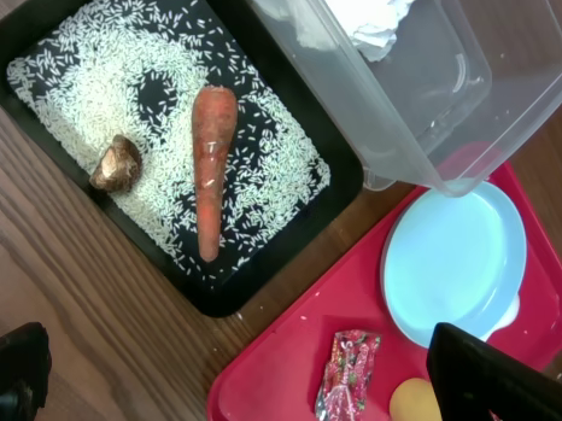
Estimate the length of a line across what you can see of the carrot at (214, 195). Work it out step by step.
True size ≈ 14.0 cm
Edges: (214, 87), (214, 257)
Apparent size = 257 - 87 = 170 px
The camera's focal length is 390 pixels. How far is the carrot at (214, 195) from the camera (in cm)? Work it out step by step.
Depth = focal length · true size / apparent size = 390 · 14.0 / 170 = 32.1 cm
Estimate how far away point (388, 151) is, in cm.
31.2
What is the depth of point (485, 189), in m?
0.416
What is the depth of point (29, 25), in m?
0.276
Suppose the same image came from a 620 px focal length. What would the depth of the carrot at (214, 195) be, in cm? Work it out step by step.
Depth = focal length · true size / apparent size = 620 · 14.0 / 170 = 51.1 cm
